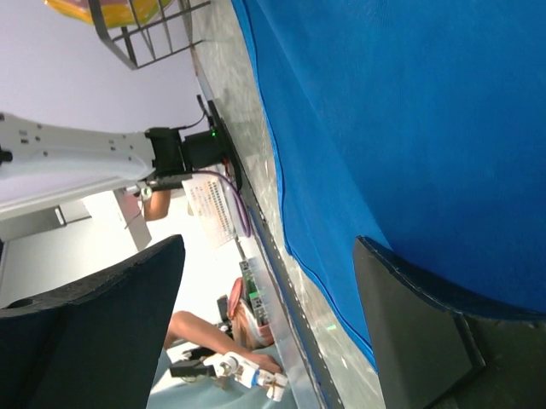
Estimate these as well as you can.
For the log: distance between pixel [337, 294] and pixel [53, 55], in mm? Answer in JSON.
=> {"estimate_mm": 758}
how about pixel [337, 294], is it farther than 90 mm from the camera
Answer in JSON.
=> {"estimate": true}
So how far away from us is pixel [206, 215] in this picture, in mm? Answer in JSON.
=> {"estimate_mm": 1078}
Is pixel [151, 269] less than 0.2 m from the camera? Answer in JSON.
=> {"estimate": true}
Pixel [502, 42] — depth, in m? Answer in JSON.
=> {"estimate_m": 0.061}
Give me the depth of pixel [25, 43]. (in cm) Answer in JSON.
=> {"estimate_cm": 63.5}
